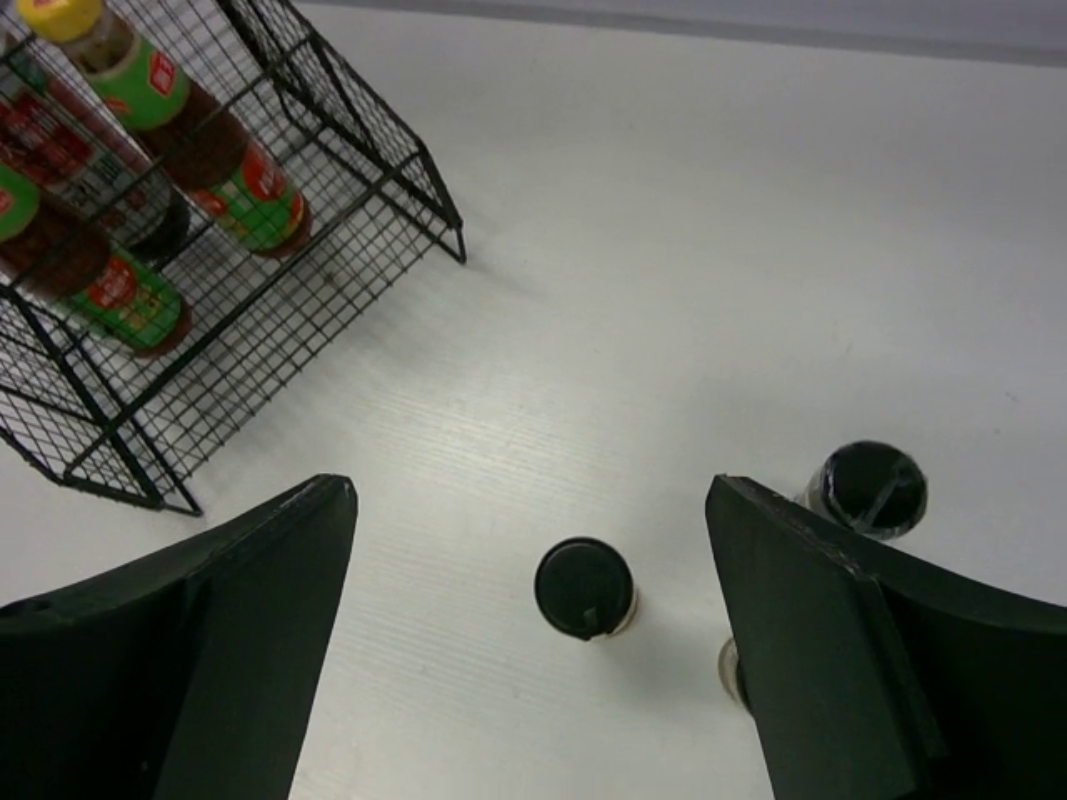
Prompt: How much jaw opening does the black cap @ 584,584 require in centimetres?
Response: ~3.9 cm

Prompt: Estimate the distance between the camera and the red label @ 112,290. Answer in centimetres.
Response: ~37.1 cm

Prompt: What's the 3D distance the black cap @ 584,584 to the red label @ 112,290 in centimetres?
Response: ~31.1 cm

